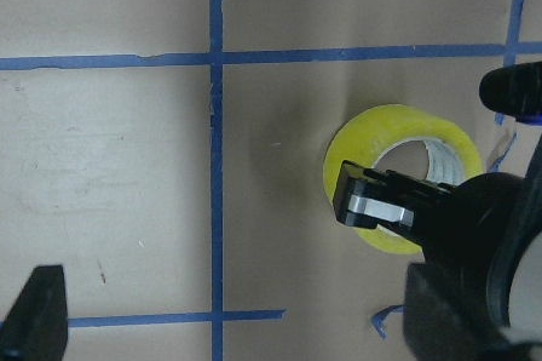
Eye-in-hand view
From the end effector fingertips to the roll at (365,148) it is 29.2 centimetres.
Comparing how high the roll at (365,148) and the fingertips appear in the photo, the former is higher.
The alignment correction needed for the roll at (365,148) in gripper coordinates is 11.2 centimetres to the right and 2.4 centimetres down.
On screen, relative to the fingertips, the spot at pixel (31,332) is lower.
